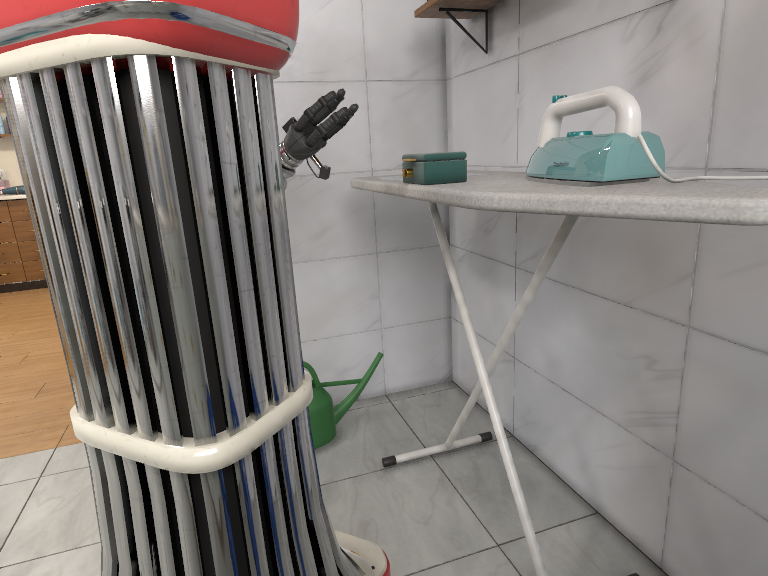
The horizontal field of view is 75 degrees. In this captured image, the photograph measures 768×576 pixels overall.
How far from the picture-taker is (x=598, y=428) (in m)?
1.264

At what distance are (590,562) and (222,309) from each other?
1106mm

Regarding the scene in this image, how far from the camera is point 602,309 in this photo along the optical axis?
1.192 m

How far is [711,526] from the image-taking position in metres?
0.985

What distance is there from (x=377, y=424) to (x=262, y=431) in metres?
1.283

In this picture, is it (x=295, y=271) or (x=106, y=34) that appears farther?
(x=295, y=271)

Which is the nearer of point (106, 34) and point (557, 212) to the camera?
point (106, 34)

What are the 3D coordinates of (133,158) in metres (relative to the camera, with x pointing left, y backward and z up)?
(0.236, -0.468, 0.122)

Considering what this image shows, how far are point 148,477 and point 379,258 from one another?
4.513ft

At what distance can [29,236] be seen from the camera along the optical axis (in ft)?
13.207

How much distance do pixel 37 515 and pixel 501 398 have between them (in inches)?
57.37

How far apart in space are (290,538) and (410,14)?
5.426ft

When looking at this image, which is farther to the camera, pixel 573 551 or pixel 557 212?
pixel 573 551

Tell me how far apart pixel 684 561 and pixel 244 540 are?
0.986 m

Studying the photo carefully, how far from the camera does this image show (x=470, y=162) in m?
1.701

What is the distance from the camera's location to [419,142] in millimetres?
1811

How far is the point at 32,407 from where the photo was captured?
2080mm

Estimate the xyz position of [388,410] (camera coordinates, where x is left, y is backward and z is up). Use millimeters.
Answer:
(-17, -1889, -466)

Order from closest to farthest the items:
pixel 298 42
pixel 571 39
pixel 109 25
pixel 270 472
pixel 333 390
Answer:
pixel 109 25 → pixel 270 472 → pixel 571 39 → pixel 298 42 → pixel 333 390

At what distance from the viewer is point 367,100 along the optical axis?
1718 millimetres

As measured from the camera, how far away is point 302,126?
97.4 cm

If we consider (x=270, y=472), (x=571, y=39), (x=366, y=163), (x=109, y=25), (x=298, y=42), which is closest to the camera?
(x=109, y=25)

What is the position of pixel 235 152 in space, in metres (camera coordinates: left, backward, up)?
(0.151, -0.503, 0.137)
